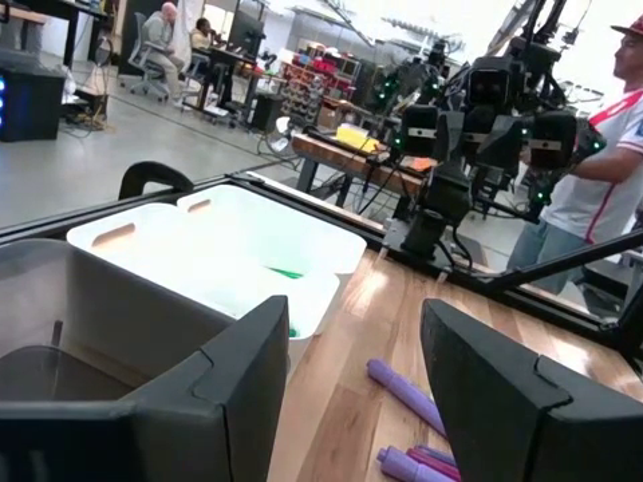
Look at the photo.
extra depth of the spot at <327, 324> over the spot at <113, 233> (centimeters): 9
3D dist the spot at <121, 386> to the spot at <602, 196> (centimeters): 164
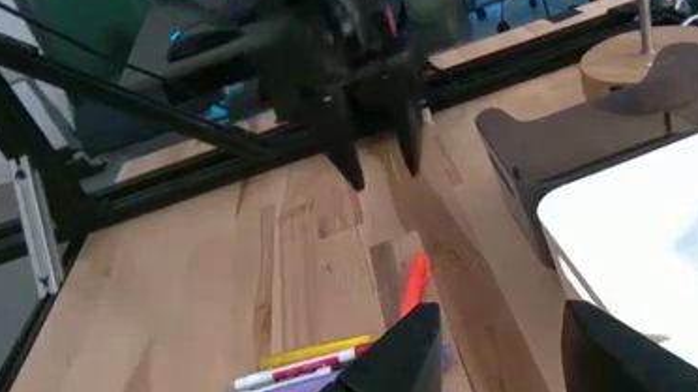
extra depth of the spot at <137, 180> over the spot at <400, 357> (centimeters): 71
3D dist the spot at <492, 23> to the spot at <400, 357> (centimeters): 353
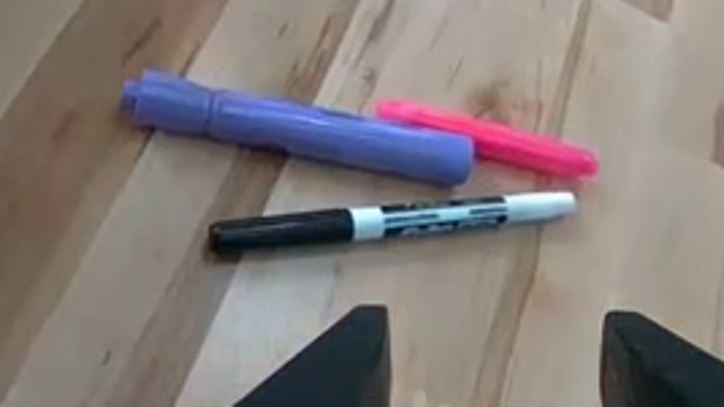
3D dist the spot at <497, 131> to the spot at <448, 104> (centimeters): 2
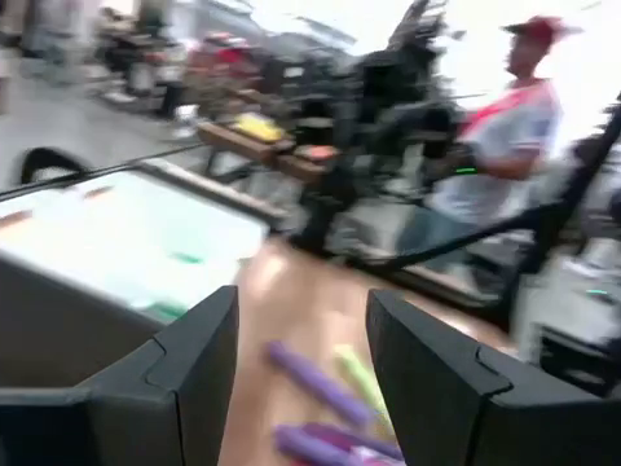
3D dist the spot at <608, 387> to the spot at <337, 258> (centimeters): 54
